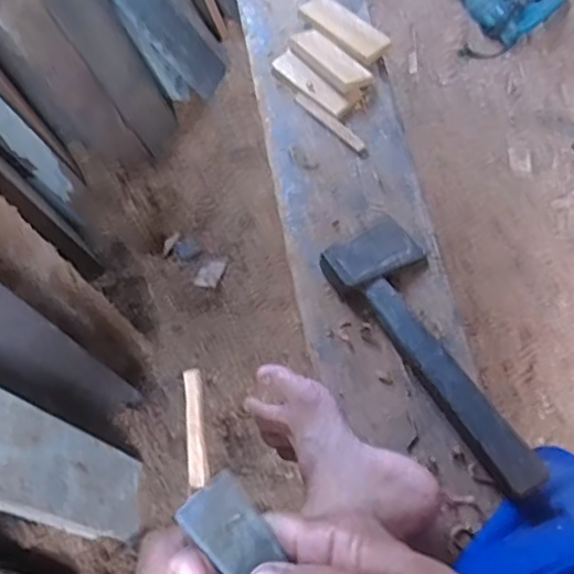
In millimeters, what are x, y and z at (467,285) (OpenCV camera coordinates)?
(398, -4, 1413)

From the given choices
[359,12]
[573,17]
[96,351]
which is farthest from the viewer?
[573,17]

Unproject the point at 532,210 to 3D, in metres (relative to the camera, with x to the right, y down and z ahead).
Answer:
(0.558, -0.175, 1.463)

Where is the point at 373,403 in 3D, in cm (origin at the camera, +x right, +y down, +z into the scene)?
(9.4, 12.6, 68.9)

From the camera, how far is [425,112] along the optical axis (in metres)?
1.572

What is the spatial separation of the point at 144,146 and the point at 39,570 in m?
0.886

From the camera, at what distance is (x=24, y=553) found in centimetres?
88.3

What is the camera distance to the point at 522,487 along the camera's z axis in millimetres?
606

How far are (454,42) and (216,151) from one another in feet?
2.210

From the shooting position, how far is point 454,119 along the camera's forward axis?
1554 millimetres

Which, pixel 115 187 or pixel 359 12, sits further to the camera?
pixel 115 187

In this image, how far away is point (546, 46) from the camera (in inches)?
63.37

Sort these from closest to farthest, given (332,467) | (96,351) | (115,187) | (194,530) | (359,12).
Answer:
(194,530), (332,467), (359,12), (96,351), (115,187)

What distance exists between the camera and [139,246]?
50.23 inches

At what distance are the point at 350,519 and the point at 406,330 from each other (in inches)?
16.53

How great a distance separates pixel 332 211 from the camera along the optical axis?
0.791 meters

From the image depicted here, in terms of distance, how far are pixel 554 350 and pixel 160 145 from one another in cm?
97.5

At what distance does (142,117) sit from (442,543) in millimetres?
1103

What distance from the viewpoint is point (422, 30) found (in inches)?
64.52

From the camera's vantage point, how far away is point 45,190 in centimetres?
115.4

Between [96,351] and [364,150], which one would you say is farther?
[96,351]

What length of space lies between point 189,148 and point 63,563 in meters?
0.934

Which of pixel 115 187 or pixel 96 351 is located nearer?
pixel 96 351
